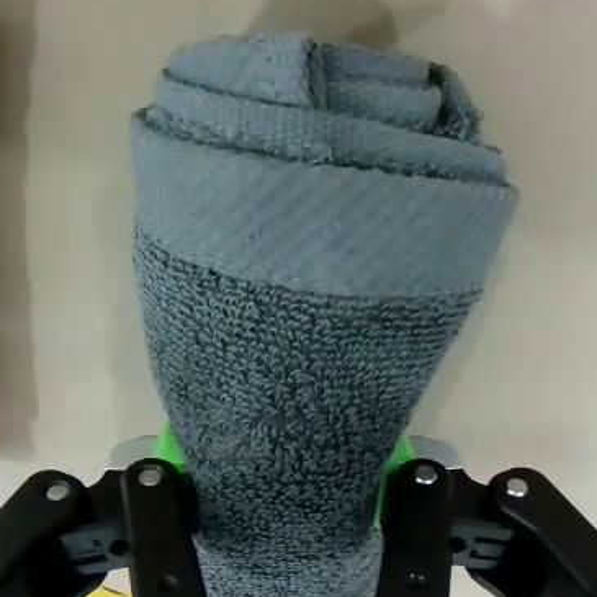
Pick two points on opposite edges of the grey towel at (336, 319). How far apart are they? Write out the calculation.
Actual size ≈ 6.0 cm
Opposite edges: (144, 323), (462, 318)
Size in the image = √((462 - 144)² + (323 - 318)²) = 318 px
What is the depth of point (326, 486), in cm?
10.9
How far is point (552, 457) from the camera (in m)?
0.186
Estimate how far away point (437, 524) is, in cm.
9.5
